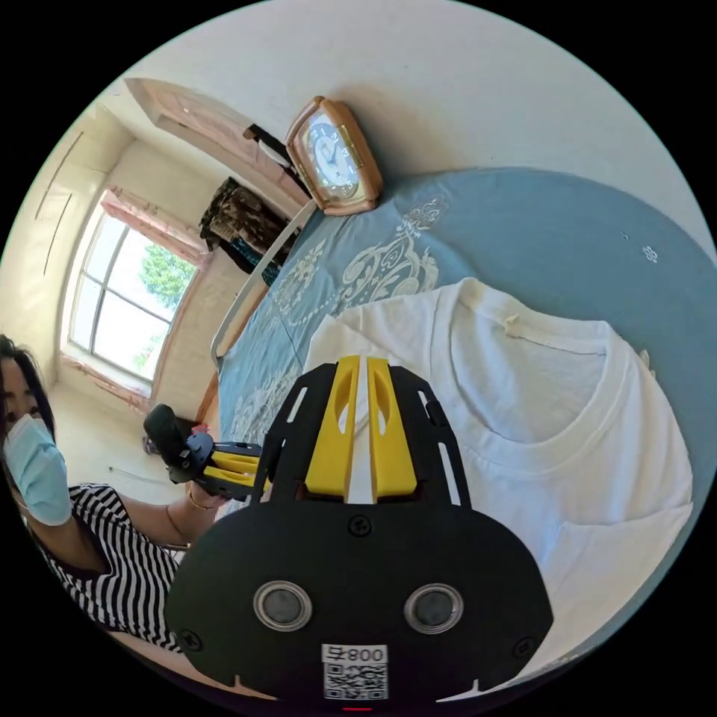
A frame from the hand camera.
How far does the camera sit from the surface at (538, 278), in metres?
It's about 0.187 metres away.

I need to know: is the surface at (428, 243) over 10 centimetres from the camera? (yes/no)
Yes

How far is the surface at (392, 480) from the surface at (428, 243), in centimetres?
Best guess: 38.4 centimetres.

